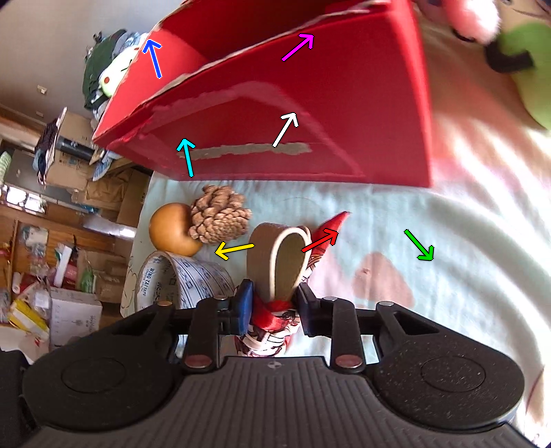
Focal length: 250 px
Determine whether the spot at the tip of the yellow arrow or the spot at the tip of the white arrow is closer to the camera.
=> The spot at the tip of the white arrow.
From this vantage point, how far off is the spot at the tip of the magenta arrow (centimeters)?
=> 6.3 centimeters.
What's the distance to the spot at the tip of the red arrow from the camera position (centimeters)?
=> 17.9 centimeters.
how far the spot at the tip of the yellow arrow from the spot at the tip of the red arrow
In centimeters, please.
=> 11.9 centimeters.
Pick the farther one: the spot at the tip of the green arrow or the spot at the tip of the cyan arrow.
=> The spot at the tip of the cyan arrow.
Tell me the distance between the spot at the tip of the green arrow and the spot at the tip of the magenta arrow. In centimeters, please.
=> 13.9 centimeters.
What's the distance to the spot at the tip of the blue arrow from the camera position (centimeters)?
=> 24.1 centimeters.
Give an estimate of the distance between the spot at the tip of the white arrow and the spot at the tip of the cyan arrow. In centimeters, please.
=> 9.5 centimeters.
